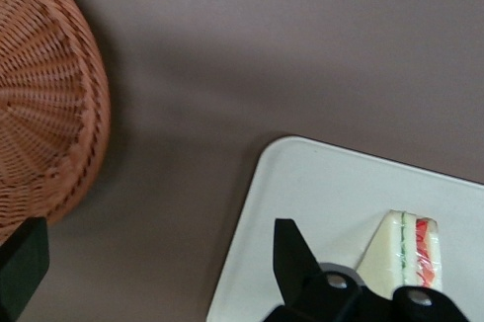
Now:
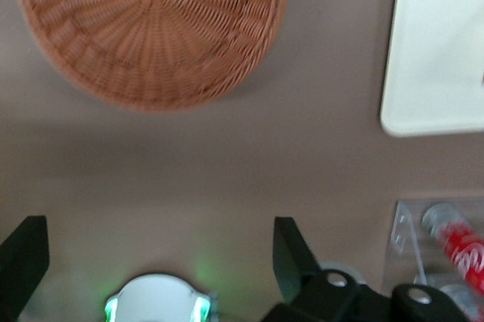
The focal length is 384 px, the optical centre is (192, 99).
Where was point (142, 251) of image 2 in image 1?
out of view
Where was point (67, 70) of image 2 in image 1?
out of view
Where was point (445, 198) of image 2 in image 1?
out of view
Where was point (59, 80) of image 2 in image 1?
out of view
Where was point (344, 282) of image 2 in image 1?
on the gripper
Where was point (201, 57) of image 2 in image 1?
[8, 184]
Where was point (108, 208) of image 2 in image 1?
out of view
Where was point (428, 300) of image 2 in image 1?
on the gripper
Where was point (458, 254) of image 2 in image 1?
out of view
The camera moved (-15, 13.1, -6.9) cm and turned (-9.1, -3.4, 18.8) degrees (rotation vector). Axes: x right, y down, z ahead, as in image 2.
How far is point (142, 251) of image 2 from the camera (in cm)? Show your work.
Match in image 1: out of view, so can't triangulate
Estimated depth ≈ 65.0 cm
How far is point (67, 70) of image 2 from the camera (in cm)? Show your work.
Match in image 1: out of view, so can't triangulate
Estimated depth ≈ 45.8 cm
